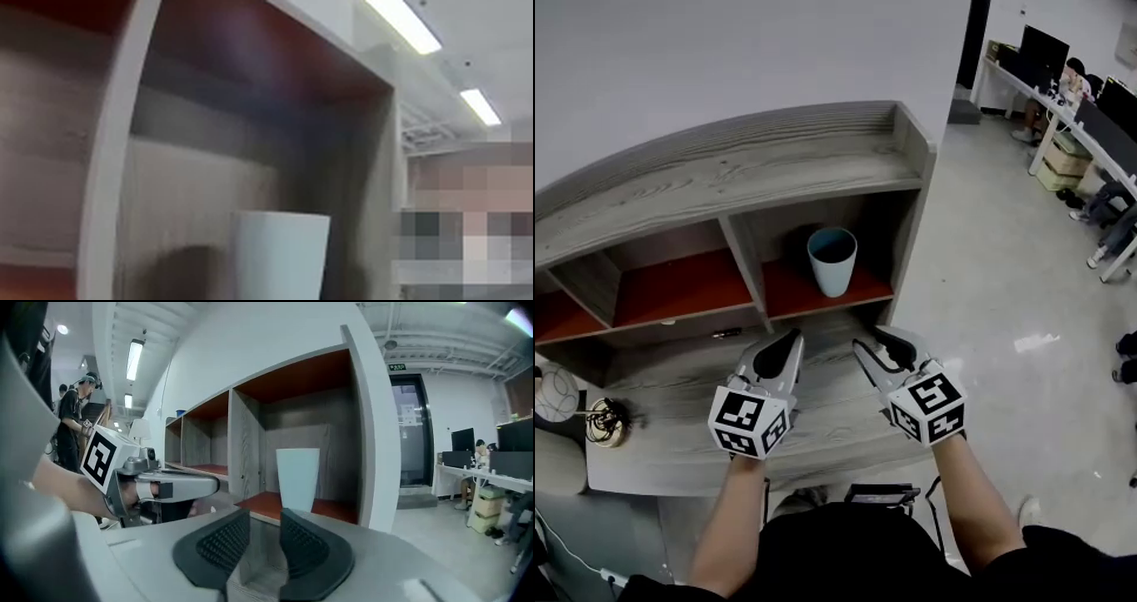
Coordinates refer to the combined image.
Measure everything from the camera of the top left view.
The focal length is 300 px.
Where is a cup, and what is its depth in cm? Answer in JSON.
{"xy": [282, 267], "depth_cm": 20.8}
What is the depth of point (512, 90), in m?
3.32
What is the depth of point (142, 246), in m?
0.24
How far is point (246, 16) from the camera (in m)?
0.21
